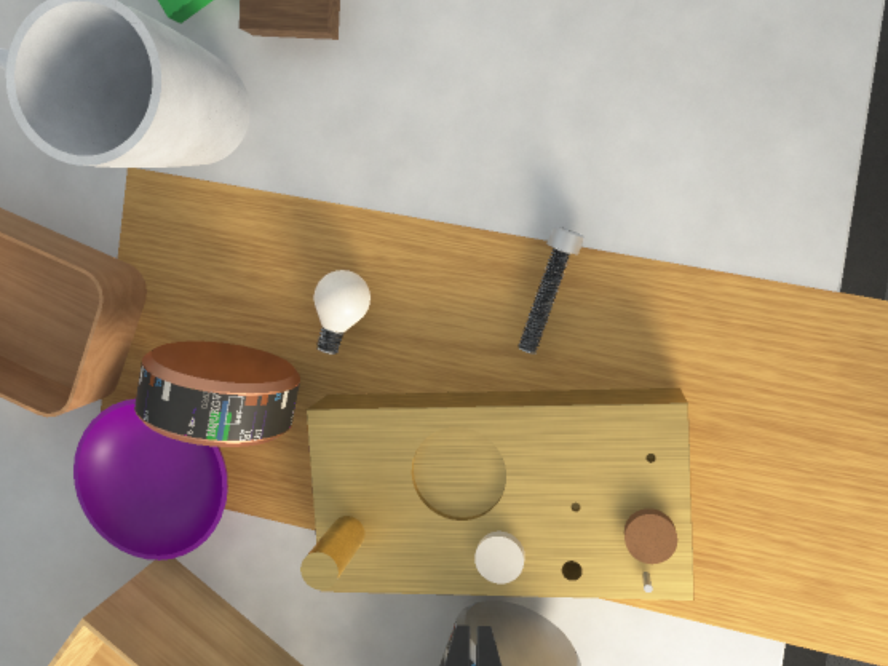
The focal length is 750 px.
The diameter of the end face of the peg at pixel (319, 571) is 2.0 centimetres.
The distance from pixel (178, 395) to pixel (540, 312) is 19.6 centimetres.
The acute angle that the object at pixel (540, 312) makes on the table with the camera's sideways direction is 72 degrees.
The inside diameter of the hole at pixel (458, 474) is 5.3 centimetres.
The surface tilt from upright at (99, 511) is 30 degrees.
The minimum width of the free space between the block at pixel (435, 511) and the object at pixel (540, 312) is 2.4 centimetres.
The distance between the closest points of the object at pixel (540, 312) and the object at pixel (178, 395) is 12.5 centimetres.
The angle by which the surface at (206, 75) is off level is 86 degrees.
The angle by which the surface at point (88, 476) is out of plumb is 29 degrees.
